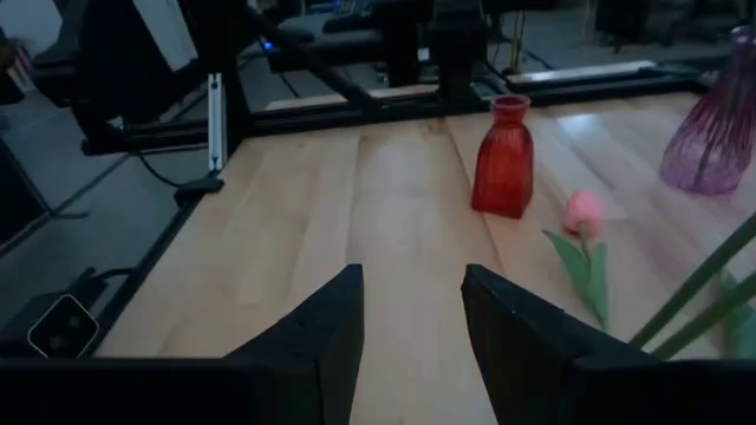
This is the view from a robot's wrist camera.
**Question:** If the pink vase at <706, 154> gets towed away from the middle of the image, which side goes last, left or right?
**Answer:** left

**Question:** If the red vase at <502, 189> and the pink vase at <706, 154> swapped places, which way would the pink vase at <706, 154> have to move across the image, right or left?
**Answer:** left

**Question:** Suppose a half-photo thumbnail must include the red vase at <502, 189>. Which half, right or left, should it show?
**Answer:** right

